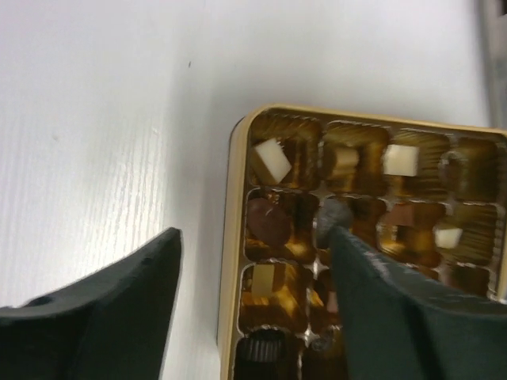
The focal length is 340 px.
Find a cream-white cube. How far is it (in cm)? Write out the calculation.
Position in the image: (400, 162)
Opposite edges: (399, 175), (402, 145)
Span in pixels = sqrt((402 - 399)^2 + (175 - 145)^2) = 30 px
True span ≈ 1.9 cm
Depth = focal length * true span / span in pixels = 340 * 1.9 / 30 = 21.5 cm
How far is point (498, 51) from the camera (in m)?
0.259
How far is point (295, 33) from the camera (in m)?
0.236
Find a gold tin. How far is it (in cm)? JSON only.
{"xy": [460, 193], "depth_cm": 23.2}
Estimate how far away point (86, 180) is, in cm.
22.0
